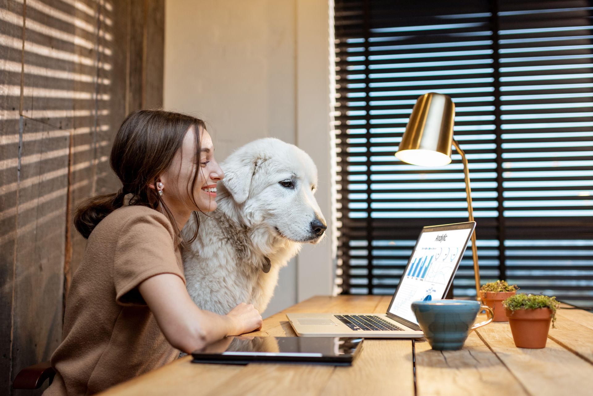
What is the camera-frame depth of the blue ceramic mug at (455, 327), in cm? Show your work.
Opposite edges: (411, 310), (492, 310)
Physical size parallel to the image plane ≈ 16.1 cm
Size in the image = 492 - 411 = 81 px
Focal length ≈ 450 px
Depth = focal length * physical size / size in the image = 450 * 16.1 / 81 = 89.4 cm
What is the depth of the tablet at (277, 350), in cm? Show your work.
Opposite edges: (194, 352), (358, 353)
Physical size parallel to the image plane ≈ 29.5 cm
Size in the image = sqrt((358 - 194)^2 + (353 - 352)^2) = 164 px
Depth = focal length * physical size / size in the image = 450 * 29.5 / 164 = 80.9 cm
